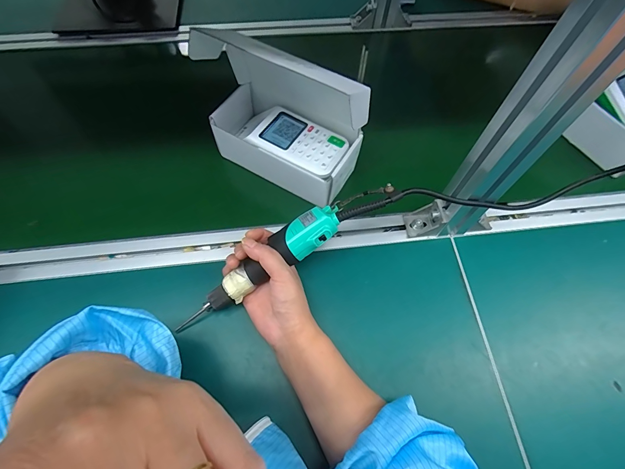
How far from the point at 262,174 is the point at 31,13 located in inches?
24.84

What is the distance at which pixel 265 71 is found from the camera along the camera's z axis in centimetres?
47.6

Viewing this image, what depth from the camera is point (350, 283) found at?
0.43 m

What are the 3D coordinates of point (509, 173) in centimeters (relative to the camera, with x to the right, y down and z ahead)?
(19.3, -6.0, 33.1)

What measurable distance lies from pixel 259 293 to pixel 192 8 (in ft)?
2.26

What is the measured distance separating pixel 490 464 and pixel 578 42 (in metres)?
0.38

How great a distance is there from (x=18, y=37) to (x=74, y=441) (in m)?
0.80

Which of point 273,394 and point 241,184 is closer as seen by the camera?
point 273,394

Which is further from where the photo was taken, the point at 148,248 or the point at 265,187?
the point at 265,187

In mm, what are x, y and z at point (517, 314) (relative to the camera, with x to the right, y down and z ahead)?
(256, 100, 423)

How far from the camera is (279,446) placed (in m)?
0.29

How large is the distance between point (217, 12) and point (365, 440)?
34.48 inches

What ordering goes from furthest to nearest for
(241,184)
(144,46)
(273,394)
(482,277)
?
(241,184) → (144,46) → (482,277) → (273,394)

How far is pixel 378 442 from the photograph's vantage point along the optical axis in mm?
275

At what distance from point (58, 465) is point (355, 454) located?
0.790 ft

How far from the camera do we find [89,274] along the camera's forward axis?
43.7 cm

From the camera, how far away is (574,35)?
221 millimetres

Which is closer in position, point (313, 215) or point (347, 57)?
point (313, 215)

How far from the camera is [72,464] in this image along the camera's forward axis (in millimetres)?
94

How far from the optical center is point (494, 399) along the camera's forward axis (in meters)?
0.37

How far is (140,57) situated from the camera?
0.69 meters

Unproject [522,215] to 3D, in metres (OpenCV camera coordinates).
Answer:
(0.295, -0.027, 0.474)

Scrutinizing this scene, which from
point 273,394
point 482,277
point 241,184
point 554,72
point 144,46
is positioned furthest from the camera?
point 241,184
